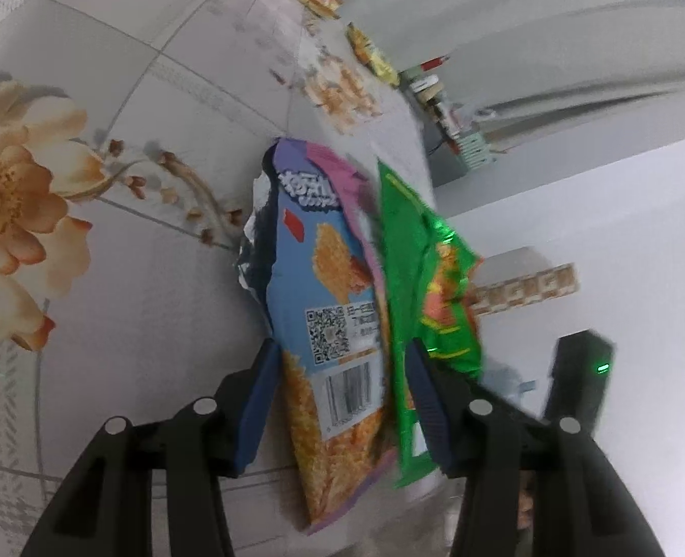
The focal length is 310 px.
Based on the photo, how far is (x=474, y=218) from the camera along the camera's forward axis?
1426 mm

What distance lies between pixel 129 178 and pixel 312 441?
12.9 centimetres

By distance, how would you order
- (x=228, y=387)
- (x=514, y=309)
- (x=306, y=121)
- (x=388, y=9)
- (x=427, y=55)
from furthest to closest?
(x=514, y=309) > (x=427, y=55) > (x=388, y=9) > (x=306, y=121) > (x=228, y=387)

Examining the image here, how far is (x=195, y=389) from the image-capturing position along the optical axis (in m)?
0.103

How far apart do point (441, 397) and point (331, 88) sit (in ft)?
0.936

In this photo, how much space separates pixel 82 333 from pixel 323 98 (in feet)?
0.838

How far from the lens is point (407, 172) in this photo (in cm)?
36.4

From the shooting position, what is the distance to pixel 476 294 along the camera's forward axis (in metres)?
1.591

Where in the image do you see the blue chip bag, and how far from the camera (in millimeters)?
(330,337), 133 millimeters

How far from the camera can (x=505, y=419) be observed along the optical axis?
69mm

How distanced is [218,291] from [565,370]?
0.746 feet

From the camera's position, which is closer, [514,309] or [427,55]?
[427,55]

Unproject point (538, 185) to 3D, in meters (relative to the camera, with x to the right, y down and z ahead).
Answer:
(0.891, -0.416, 1.173)

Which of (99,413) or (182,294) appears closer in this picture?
(99,413)

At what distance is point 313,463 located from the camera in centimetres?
11.3

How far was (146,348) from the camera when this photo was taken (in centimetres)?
9.2

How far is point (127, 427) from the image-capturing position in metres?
0.061

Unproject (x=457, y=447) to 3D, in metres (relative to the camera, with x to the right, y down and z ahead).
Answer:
(0.029, 0.043, 0.068)
